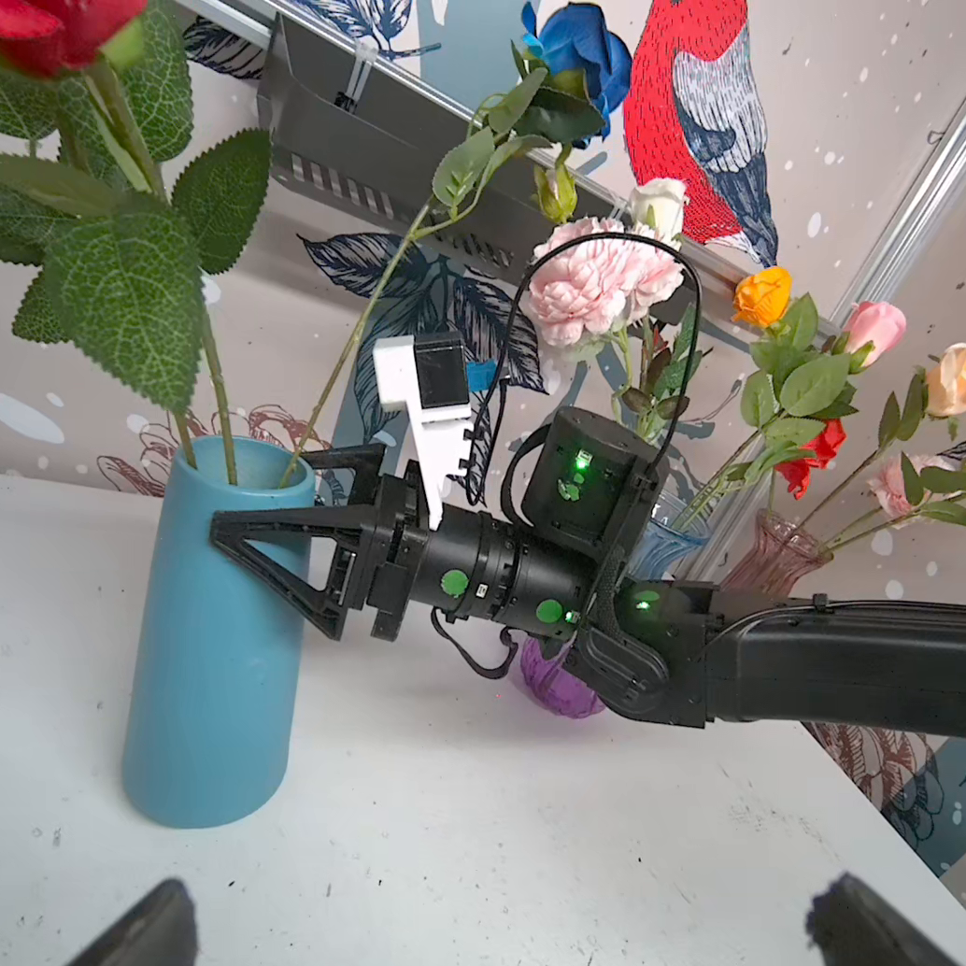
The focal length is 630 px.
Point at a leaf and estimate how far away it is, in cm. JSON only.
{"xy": [231, 173], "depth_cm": 26.1}
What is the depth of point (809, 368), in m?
0.591
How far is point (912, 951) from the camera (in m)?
0.075
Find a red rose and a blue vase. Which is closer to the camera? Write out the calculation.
Red rose: pixel (829, 441), depth: about 59.9 cm
Blue vase: pixel (212, 703), depth: about 34.9 cm
Compare the depths: 34.9 < 59.9
Answer: blue vase
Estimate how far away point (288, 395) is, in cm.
67.6
